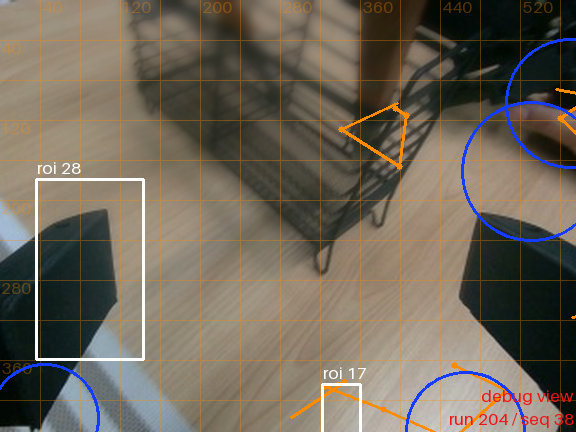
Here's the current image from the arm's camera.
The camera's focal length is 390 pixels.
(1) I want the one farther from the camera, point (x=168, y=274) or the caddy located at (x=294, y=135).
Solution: The caddy located at (x=294, y=135).
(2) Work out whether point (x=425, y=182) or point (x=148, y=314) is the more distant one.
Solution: Point (x=425, y=182).
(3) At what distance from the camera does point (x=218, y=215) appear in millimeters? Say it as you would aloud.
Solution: Two hundred seventy-seven millimetres.
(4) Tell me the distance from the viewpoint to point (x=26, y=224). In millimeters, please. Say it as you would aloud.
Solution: Two hundred forty-five millimetres.
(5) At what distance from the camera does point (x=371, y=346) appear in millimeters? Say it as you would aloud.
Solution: Two hundred thirty-nine millimetres.
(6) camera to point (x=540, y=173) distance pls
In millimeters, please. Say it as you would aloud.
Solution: Three hundred sixty-five millimetres.
